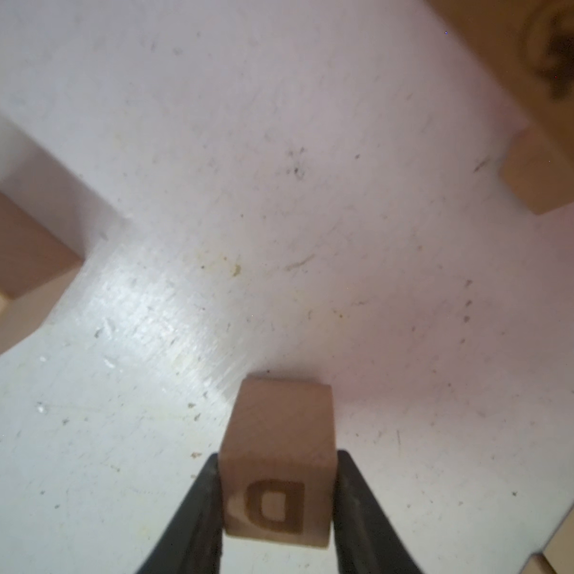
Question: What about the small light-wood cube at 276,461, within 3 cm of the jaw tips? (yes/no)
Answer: yes

